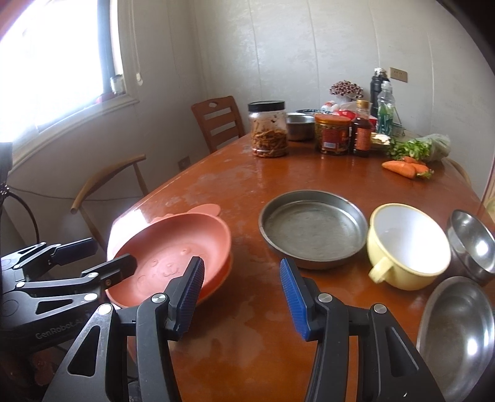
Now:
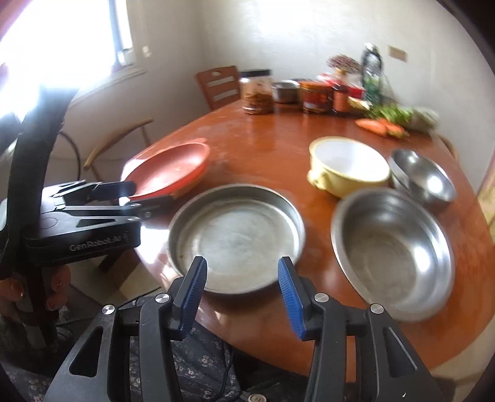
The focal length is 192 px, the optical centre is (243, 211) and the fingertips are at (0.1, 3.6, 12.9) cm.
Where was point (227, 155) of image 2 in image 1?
[247, 226]
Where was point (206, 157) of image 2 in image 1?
[229, 245]
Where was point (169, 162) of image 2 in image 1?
[171, 237]
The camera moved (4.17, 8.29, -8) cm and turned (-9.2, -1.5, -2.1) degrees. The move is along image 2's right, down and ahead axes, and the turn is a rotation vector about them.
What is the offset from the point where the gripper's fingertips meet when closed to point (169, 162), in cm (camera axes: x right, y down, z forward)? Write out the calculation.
In image 1: (171, 237)
Lens distortion: too large to triangulate
Depth by eye ≈ 32.0 cm
Right of the camera ≈ -13.5 cm
Down from the camera ≈ -8.8 cm
Offset = (right, down, depth) - fingertips = (-13.5, -8.8, 32.0) - (0.1, 3.6, 12.9) = (-13.6, -12.4, 19.1) cm
Between the fingers? no
